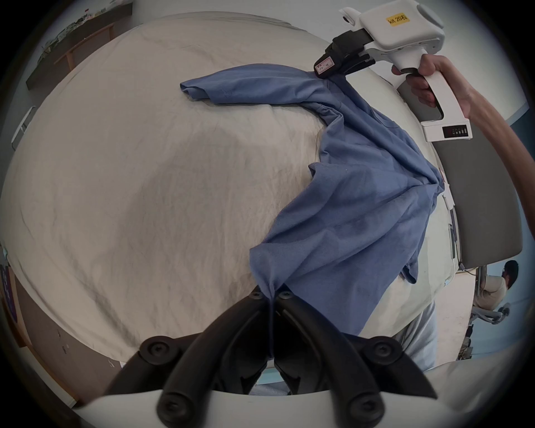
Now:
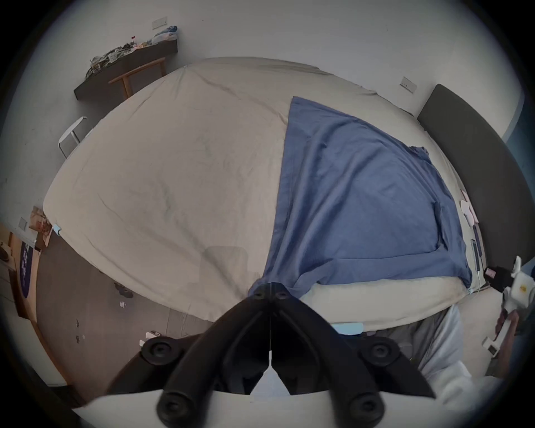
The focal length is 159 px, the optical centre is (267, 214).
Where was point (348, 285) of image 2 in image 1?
hidden
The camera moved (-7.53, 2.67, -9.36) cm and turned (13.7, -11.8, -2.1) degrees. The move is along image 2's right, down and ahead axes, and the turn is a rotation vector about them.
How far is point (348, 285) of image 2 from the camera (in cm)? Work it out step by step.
Same point in image 1: hidden, so can't triangulate
Estimated depth ≈ 17.8 cm
